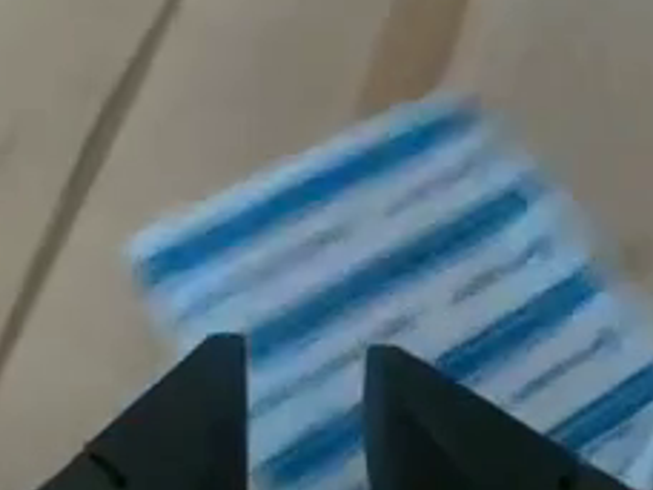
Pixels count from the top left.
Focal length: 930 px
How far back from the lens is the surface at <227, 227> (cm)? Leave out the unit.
13.4
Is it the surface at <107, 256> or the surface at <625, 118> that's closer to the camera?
surface at <107, 256>
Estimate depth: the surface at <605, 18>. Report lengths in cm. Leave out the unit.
16.1
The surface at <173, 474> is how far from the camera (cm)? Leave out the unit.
7.2
